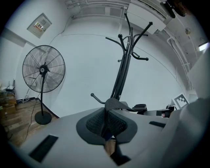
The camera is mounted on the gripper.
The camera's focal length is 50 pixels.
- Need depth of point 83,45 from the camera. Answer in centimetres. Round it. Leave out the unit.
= 90
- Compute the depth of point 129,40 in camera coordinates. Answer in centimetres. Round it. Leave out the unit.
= 27
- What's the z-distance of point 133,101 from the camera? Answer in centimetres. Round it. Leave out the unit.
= 85
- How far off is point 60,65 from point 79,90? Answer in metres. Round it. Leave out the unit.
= 0.65
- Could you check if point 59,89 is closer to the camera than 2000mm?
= Yes.
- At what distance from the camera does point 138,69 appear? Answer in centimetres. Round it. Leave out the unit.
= 92
